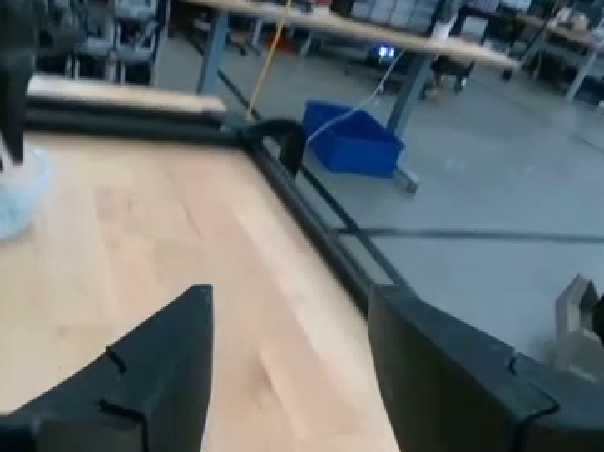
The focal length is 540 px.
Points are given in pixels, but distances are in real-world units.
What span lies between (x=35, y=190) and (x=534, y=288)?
8.122 feet

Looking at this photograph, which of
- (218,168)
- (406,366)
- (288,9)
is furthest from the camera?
(288,9)

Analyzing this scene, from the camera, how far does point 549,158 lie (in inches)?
174.23

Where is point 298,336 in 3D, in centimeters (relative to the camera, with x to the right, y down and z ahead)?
(-0.4, 8.7, 42.9)

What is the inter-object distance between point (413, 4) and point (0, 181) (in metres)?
2.656

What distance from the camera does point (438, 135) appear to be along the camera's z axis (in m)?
4.157

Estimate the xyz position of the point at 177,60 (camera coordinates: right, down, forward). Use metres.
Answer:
(-0.866, -1.143, 3.618)

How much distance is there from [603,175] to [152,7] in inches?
147.15

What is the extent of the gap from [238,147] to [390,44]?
7.023 ft

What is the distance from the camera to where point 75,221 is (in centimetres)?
46.2

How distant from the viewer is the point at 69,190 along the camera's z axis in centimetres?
50.2

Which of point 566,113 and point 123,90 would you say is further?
point 566,113

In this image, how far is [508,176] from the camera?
376.4 centimetres

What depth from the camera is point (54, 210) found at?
465mm

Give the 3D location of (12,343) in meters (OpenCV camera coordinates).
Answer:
(-0.189, 0.077, 0.332)

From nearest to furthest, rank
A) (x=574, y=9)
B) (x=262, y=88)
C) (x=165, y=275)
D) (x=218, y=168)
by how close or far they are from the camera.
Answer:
(x=165, y=275) < (x=218, y=168) < (x=262, y=88) < (x=574, y=9)

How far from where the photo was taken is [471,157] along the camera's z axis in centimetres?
390.6

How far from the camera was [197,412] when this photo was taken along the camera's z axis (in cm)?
8.6

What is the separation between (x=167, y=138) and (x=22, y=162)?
25.5cm

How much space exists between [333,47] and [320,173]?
2.810 metres

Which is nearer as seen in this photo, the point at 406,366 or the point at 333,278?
the point at 406,366

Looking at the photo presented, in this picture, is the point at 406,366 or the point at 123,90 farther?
the point at 123,90

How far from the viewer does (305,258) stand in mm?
529
